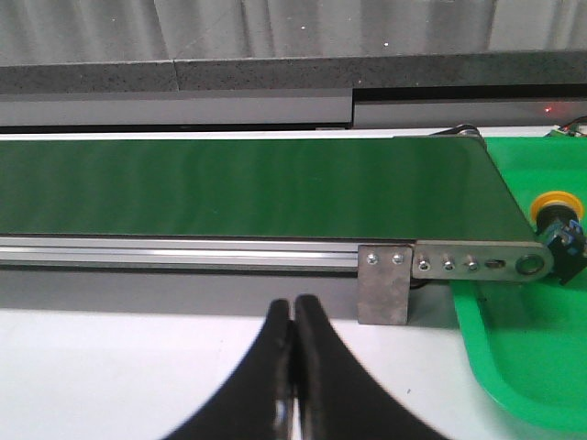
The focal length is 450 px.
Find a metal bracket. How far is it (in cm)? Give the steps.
Location: (383, 265)
Opposite edges: (359, 285), (409, 285)
Size in pixels = 409 - 359 = 50 px
Physical size ≈ 3.3 cm
Depth = focal length · physical size / size in pixels = 450 · 3.3 / 50 = 29.7 cm
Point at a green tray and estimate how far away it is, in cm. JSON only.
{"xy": [525, 332], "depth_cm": 30.3}
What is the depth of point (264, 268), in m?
0.313
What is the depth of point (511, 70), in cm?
53.2
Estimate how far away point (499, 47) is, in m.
0.542
